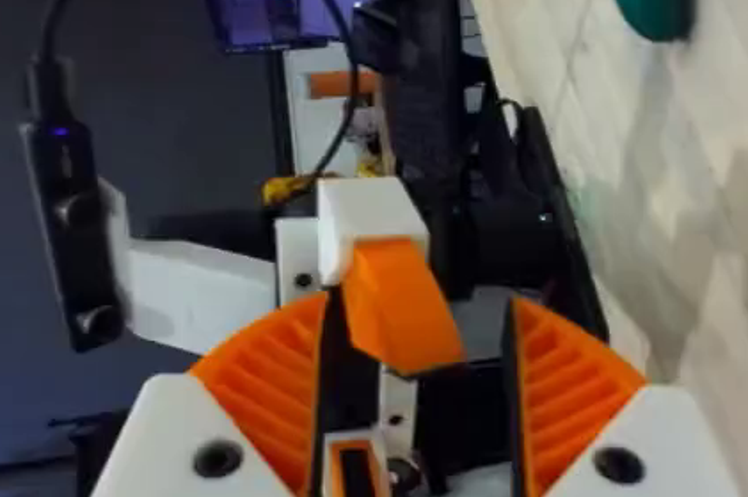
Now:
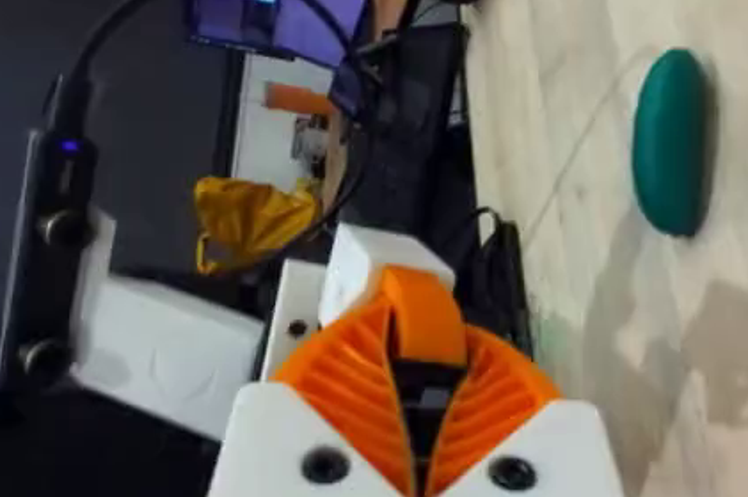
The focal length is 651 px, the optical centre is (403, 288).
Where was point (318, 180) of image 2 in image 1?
[377, 156]
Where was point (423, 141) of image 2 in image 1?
[444, 66]
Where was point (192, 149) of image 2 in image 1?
[253, 154]
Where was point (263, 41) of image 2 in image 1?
[293, 34]
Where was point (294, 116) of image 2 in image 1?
[340, 100]
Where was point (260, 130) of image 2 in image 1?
[310, 121]
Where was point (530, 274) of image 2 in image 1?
[558, 150]
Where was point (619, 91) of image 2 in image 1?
out of view
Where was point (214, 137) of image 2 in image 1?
[271, 140]
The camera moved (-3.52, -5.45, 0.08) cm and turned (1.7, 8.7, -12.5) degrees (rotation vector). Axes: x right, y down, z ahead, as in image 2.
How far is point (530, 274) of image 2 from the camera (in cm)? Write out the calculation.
Same point in image 1: (558, 150)
Lens distortion: small
Corrected for the turn = (558, 150) rotated by (-1.7, -8.7, 12.5) degrees = (480, 198)
Disparity in y = 198 − 274 = -76 px
Pixels from centre = 198 − 288 = -90 px
Depth = (focal length × move down − pixels from centre × move ahead) ÷ disparity = (651 × (-5.45) − (-90) × 0.08) ÷ (-76) = (-3547.95 − (-7.2)) ÷ (-76) = -3540.75 ÷ (-76) = 46.6 cm
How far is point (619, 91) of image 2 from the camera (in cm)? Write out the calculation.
Same point in image 1: out of view, so can't triangulate
Depth by eye ≈ 38.5 cm
